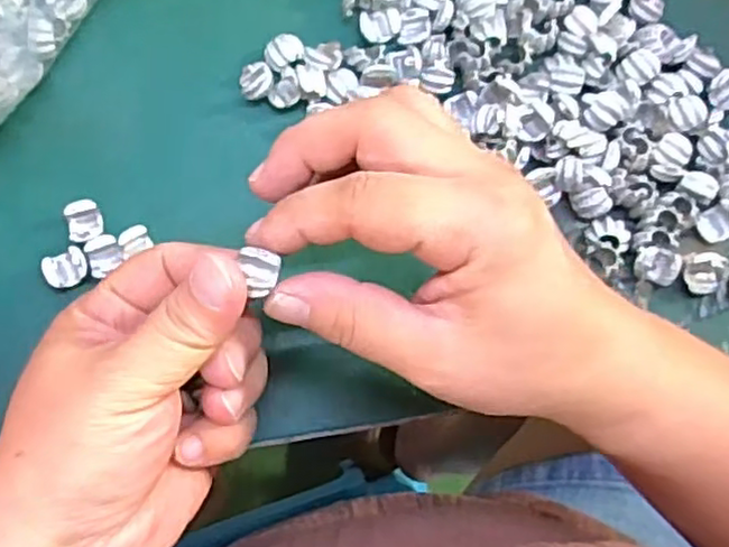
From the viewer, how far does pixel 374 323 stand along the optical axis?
0.221 metres

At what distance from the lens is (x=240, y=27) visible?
0.332 meters

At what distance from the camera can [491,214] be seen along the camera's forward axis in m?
0.207

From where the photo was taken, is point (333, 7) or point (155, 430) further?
point (333, 7)

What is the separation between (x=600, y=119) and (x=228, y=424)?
20.2 centimetres

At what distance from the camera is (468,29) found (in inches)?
12.99

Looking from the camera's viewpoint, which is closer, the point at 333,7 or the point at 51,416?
the point at 51,416

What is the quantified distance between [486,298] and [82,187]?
0.182m

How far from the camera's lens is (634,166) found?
328mm

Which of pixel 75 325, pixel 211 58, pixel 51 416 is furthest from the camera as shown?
pixel 211 58

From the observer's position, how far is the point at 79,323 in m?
0.229

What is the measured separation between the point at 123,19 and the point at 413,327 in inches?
8.15

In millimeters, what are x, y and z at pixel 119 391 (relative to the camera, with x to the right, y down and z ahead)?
(-69, 33, 203)

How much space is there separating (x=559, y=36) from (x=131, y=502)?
25.9 cm

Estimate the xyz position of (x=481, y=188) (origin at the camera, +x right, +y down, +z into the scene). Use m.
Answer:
(0.031, -0.023, 0.211)

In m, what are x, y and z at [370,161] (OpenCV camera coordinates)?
(0.001, -0.033, 0.227)

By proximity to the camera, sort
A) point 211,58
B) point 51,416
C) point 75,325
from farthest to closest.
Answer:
point 211,58 → point 75,325 → point 51,416

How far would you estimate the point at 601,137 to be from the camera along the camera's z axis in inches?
12.83

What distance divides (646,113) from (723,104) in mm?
37

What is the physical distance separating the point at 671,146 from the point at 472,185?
0.159 m

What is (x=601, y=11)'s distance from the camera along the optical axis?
1.124ft

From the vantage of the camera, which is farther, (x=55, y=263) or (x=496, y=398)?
(x=55, y=263)

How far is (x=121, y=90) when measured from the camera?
0.317m
